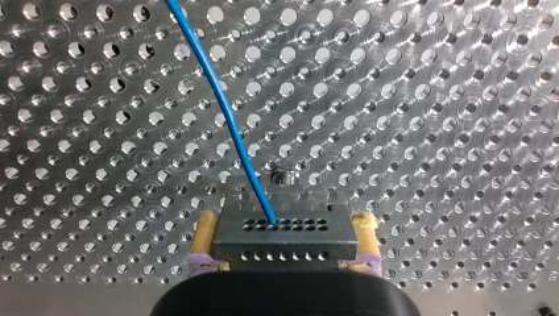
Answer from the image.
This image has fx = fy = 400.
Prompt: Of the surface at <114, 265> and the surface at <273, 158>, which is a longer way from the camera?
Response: The surface at <114, 265>.

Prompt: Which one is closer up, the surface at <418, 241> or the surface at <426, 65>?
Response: The surface at <426, 65>.

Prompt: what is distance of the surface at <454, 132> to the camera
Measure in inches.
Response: Approx. 9.8 inches.

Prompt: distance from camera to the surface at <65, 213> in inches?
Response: Approx. 10.9 inches.

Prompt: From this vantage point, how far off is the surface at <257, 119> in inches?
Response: Approx. 9.7 inches.

